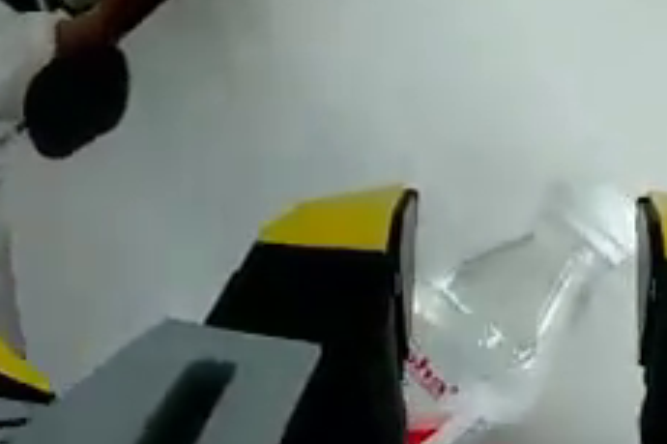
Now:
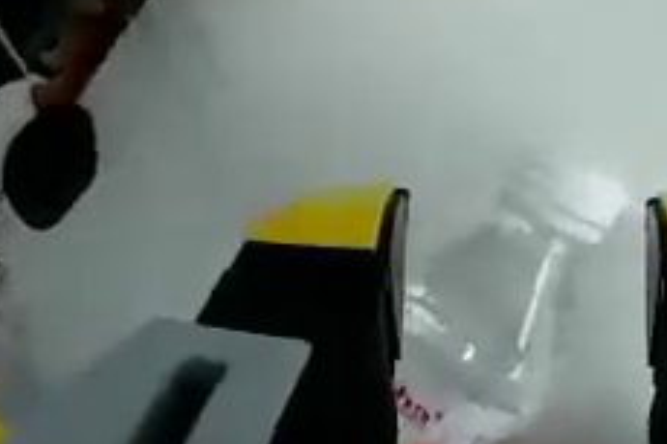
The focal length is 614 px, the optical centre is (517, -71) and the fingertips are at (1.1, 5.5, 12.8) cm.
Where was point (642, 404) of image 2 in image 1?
[633, 409]
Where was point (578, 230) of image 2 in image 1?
[605, 247]
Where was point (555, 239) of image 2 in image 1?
[586, 250]
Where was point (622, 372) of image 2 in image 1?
[612, 394]
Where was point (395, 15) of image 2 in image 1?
[452, 37]
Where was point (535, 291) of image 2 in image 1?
[559, 291]
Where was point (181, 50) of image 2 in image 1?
[233, 27]
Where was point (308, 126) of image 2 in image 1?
[350, 123]
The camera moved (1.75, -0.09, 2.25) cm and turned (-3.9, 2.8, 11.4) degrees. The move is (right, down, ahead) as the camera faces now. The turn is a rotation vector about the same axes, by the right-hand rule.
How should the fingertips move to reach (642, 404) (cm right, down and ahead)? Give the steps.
In image 1: (633, 409)
Lens distortion: too large to triangulate
Depth ≈ 13.6 cm
Right of the camera ≈ 3.6 cm
Down from the camera ≈ 13.8 cm
From the fingertips = (right, down, depth) − fingertips = (3.6, 13.8, 13.6) − (1.1, 5.5, 12.8) = (2.5, 8.3, 0.8) cm
Is that point where the fingertips would close? no
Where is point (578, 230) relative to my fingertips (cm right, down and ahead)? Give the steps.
In image 1: (605, 247)
Lens distortion: too large to triangulate
Depth ≈ 14.1 cm
Right of the camera ≈ 1.5 cm
Down from the camera ≈ 7.6 cm
From the fingertips = (right, down, depth) − fingertips = (1.5, 7.6, 14.1) − (1.1, 5.5, 12.8) = (0.4, 2.1, 1.3) cm
Is that point where the fingertips would close? no
